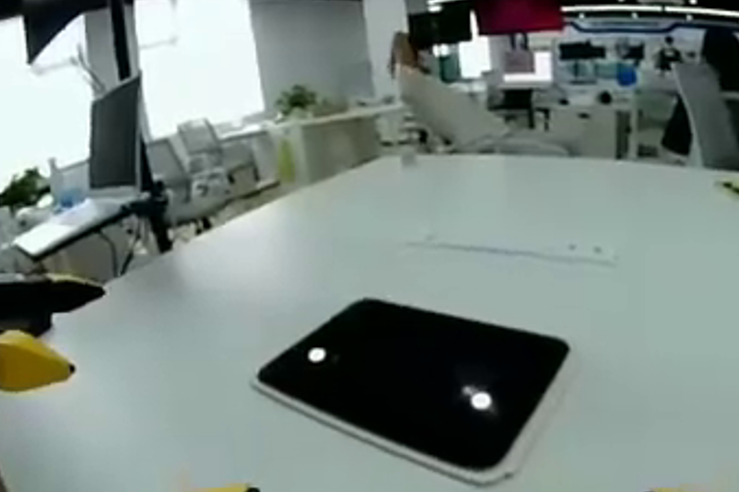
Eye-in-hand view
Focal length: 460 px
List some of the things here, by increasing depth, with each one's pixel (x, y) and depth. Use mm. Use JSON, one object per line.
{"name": "black tablet", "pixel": [460, 396], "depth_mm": 329}
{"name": "computer monitor", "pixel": [116, 136], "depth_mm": 775}
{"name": "gray office chair", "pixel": [453, 116], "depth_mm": 2100}
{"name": "gray office chair", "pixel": [186, 206], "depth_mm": 2958}
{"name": "gray office chair", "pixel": [206, 151], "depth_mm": 3571}
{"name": "green potted plant", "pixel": [300, 101], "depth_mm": 3956}

